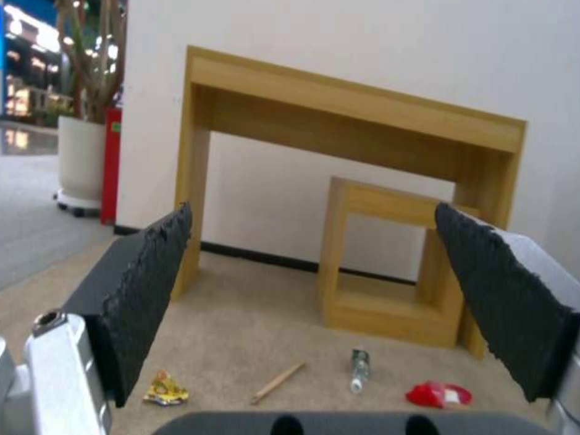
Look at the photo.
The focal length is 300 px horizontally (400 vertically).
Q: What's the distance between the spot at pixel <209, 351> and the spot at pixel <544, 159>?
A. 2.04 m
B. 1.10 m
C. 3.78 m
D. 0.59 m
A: A
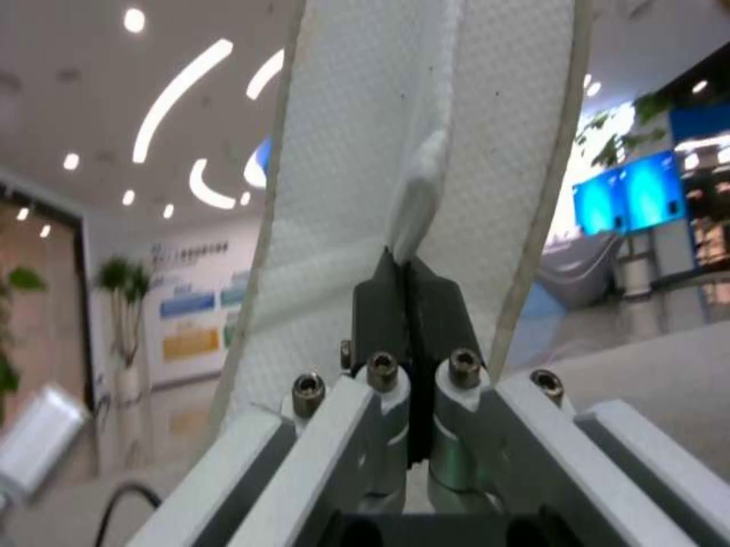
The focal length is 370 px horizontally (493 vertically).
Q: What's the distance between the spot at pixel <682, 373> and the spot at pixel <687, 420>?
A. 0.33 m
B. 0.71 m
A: B
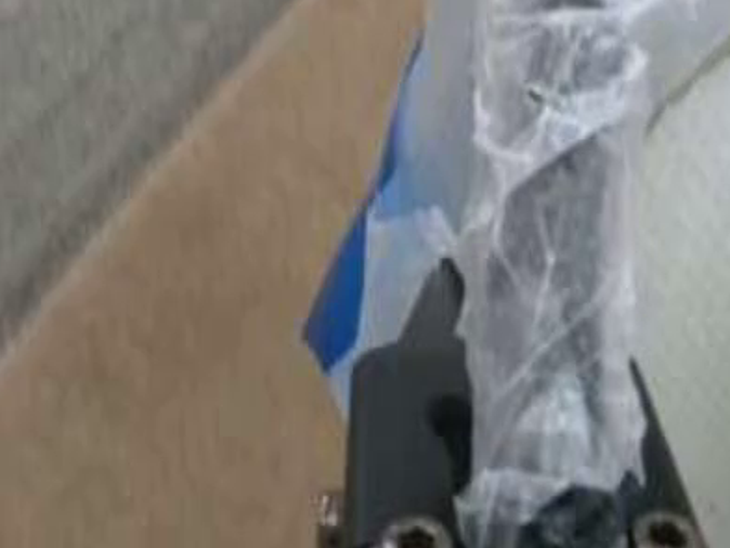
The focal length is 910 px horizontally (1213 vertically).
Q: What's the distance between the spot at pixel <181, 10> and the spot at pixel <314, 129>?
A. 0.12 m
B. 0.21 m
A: A
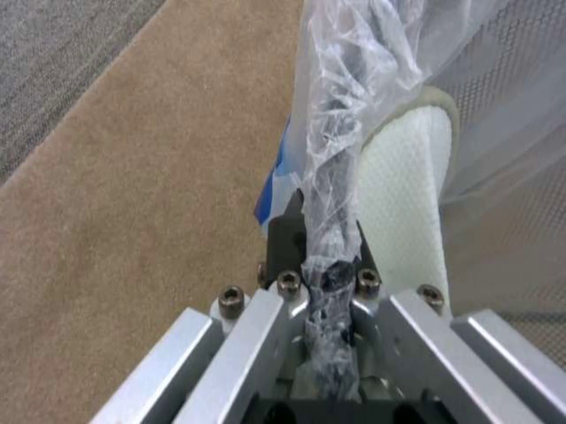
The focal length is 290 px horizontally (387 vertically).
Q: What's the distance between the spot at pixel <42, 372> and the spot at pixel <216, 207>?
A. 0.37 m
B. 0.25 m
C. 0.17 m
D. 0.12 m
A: B
